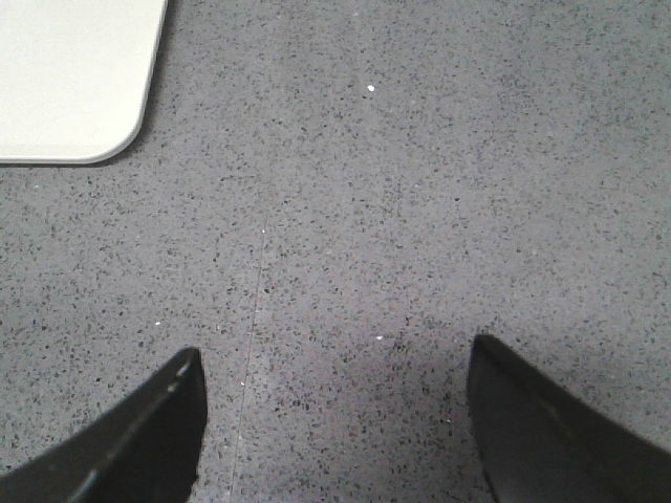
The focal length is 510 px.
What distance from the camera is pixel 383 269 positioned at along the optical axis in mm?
302

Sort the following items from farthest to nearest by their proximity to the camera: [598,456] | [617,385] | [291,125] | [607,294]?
[291,125] → [607,294] → [617,385] → [598,456]

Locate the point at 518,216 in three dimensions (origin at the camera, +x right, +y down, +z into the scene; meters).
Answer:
(0.109, -0.015, 0.312)

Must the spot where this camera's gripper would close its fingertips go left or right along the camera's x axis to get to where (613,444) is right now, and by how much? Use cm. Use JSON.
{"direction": "right", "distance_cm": 3.8}

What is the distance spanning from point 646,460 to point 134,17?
1.431 ft

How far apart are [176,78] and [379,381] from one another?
25.8 cm

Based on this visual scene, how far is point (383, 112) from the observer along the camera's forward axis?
13.84 inches

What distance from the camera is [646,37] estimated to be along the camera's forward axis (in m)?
0.368

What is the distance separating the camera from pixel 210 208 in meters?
0.326

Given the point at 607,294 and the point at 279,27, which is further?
the point at 279,27

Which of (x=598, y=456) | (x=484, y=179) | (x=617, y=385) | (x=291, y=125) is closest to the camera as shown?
(x=598, y=456)

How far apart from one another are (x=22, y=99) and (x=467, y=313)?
341 mm

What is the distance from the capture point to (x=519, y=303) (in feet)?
0.948

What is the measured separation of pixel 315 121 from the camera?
351 mm

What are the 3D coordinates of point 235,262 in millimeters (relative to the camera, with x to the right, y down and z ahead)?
(-62, 13, 309)

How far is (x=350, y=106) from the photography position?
355 mm

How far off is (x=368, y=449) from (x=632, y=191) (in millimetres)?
220

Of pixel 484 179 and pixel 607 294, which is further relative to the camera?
pixel 484 179

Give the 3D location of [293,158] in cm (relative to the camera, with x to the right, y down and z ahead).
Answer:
(-3.0, -5.4, 33.9)

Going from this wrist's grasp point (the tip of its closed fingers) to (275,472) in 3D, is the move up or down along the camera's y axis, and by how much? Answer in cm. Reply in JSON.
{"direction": "down", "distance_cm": 8.4}

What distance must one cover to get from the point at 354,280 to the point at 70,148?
213 mm

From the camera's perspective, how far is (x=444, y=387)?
0.272 meters

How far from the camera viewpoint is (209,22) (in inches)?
15.63

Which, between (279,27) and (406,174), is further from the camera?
(279,27)

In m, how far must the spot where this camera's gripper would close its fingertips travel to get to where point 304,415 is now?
0.164

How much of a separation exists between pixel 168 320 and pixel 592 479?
26.4cm

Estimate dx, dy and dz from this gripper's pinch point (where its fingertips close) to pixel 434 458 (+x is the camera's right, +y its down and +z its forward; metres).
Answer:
(0.047, 0.077, 0.140)
